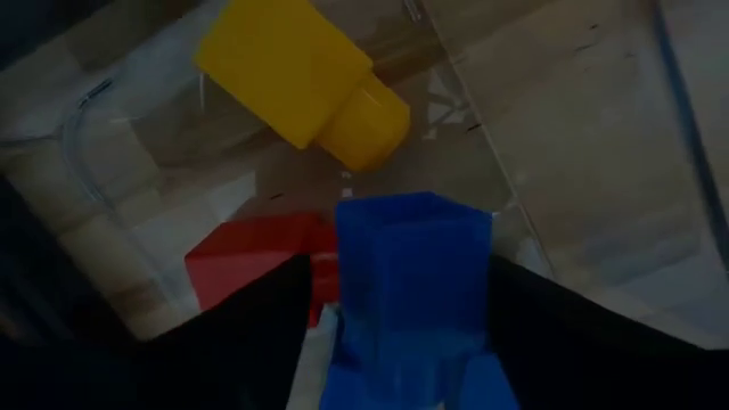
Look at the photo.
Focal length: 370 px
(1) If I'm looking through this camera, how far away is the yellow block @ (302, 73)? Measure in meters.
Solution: Roughly 0.095m.
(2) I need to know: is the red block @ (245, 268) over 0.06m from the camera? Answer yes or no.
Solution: Yes
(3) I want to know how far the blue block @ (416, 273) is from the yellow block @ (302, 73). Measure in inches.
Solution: Close to 2.3in.
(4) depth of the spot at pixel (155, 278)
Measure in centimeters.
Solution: Looks like 15.9cm.
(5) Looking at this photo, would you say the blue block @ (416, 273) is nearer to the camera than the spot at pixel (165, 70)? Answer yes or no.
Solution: Yes
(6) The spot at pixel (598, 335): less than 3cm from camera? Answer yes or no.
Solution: No
